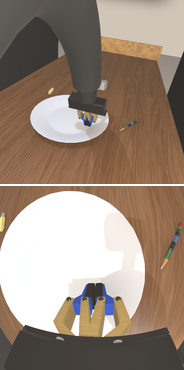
Which has the larger depth value, the point at 101,221 or the plate @ 69,257?
The plate @ 69,257
please estimate depth for the pencil @ 172,244
About 0.096 meters
What's the 3D distance the plate @ 69,257 to the pencil @ 172,244?
About 0.156 meters
